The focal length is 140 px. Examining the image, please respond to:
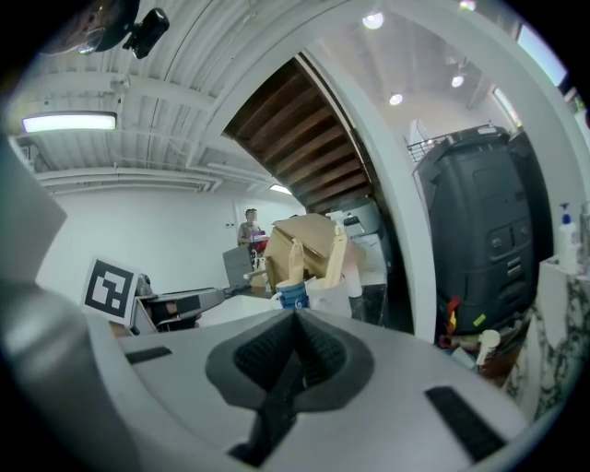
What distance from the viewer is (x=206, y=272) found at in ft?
7.104

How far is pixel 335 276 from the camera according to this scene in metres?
0.286

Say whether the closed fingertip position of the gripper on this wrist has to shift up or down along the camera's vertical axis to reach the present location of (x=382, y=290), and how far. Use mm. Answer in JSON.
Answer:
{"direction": "down", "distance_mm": 100}

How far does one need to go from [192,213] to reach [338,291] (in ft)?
9.095

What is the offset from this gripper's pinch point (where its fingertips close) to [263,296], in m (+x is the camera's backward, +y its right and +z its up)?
(-0.494, -0.146, -0.217)

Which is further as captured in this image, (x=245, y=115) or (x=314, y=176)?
(x=314, y=176)

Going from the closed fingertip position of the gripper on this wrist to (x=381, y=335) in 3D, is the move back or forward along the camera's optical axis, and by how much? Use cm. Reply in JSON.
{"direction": "back", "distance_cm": 4.8}

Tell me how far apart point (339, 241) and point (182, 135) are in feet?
7.869

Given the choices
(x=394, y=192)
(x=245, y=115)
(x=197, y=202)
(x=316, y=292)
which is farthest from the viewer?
(x=197, y=202)

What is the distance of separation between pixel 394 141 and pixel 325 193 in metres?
1.899

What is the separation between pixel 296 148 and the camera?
69.83 inches

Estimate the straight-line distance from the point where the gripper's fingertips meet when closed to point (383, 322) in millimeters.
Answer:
265

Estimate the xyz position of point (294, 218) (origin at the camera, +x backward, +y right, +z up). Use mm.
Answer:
(-674, -10, 91)

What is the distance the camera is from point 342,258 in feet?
0.985

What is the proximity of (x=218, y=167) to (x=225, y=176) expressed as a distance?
0.322 m

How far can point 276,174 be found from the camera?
207.1cm

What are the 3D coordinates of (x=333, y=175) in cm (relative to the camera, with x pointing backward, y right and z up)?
(-198.8, 56.2, 95.1)

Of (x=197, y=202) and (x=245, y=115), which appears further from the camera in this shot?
(x=197, y=202)

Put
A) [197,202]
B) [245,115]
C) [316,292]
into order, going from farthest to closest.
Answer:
1. [197,202]
2. [245,115]
3. [316,292]

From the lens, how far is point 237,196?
2920mm

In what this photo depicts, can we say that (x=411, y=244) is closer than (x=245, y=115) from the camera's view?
Yes

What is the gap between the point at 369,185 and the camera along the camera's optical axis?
2021mm

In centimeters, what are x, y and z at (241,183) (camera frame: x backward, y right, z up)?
(-295.9, -125.4, 123.6)

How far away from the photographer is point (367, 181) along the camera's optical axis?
1.932 metres

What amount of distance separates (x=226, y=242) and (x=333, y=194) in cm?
220.6

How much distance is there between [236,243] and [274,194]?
177.8 cm

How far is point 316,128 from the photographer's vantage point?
1.443m
